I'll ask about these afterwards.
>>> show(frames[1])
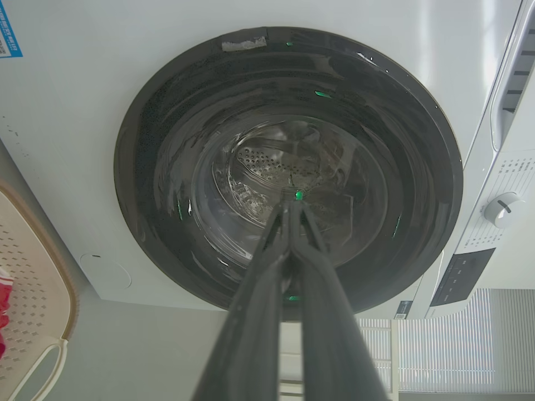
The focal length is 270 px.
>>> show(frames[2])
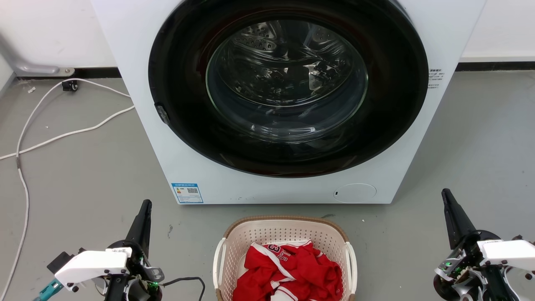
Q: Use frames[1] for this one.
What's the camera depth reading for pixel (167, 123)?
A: Around 35.3 cm.
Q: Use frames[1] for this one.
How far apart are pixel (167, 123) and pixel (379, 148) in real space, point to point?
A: Around 27.2 cm.
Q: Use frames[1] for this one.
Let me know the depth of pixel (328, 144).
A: Around 38.2 cm.
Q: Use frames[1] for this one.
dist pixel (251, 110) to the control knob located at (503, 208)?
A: Around 41.7 cm.
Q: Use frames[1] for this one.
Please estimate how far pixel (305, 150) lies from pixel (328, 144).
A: Around 3.9 cm.
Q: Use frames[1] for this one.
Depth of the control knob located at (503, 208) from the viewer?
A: Around 39.0 cm.
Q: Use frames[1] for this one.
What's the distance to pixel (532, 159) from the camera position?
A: Around 35.8 cm.
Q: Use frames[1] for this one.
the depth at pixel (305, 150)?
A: Around 40.8 cm.
